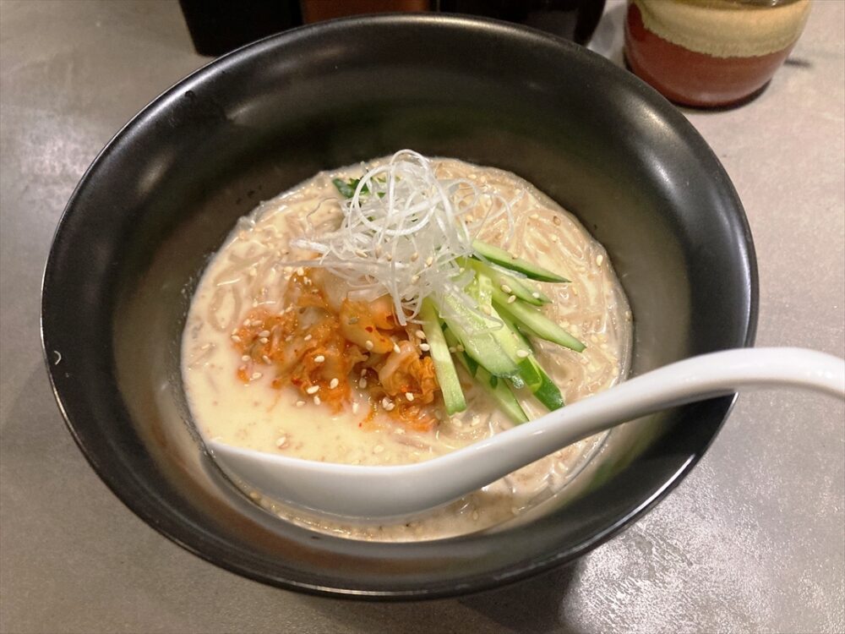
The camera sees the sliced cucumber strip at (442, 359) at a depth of 283 millimetres.
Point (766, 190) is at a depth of 374 millimetres.
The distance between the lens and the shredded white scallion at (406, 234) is 291 millimetres.
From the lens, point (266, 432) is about 284 millimetres away.
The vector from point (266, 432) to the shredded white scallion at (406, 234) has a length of 77 millimetres.
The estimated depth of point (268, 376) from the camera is 295 millimetres.
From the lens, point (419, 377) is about 281 millimetres away.
